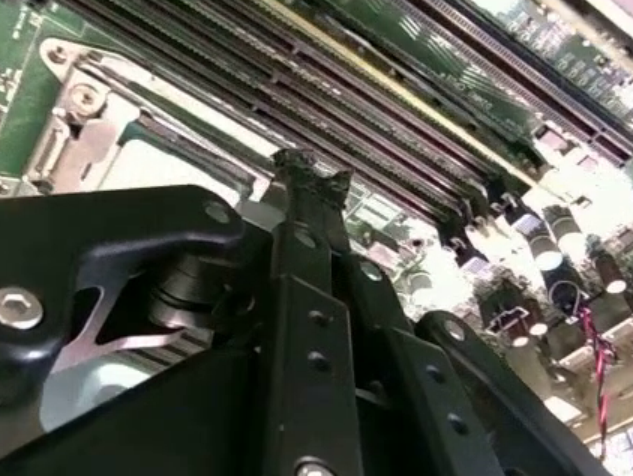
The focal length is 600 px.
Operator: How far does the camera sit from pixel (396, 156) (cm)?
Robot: 17.8 centimeters
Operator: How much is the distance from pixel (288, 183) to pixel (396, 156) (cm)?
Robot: 4.7 centimeters
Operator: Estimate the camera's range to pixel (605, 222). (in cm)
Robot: 19.7 centimeters
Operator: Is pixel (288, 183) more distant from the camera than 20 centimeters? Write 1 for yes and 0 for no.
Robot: 0
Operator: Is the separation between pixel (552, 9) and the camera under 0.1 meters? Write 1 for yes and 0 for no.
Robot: 1
